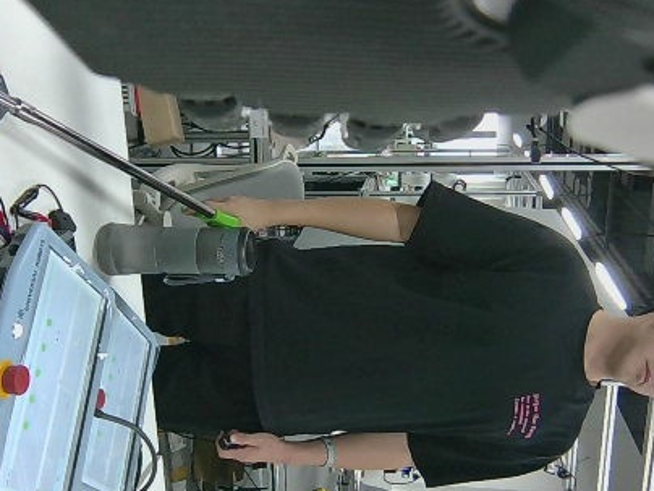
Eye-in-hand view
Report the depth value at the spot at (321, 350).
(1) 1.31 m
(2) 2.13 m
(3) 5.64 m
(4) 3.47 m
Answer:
1
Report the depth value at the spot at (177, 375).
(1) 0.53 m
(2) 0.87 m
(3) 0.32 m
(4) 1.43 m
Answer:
4
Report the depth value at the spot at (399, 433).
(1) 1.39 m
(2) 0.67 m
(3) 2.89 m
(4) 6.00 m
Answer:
1
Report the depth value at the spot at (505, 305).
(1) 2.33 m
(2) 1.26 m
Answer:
2
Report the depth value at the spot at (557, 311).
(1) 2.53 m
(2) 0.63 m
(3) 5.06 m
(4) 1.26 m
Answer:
4
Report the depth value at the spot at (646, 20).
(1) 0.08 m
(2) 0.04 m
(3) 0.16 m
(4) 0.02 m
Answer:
1
